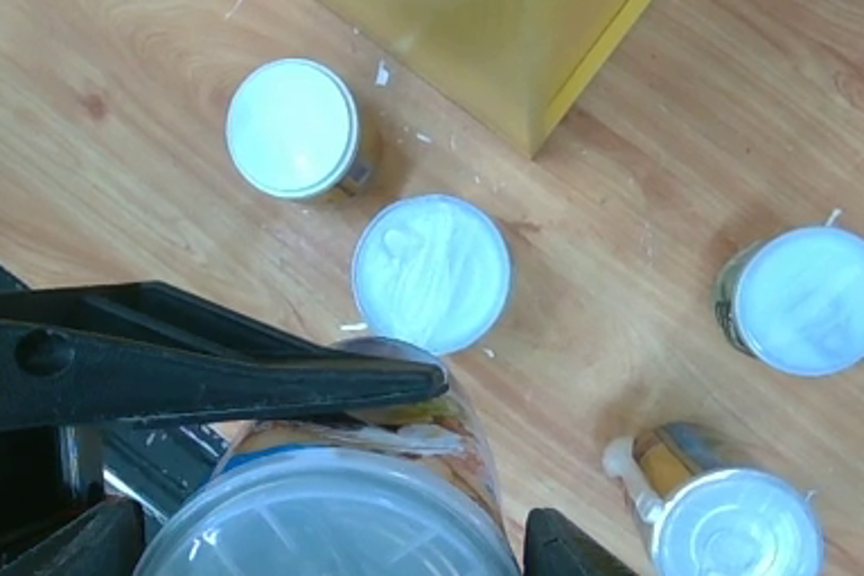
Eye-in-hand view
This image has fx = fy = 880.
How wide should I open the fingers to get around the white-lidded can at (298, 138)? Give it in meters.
0.072m

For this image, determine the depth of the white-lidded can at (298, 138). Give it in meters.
0.430m

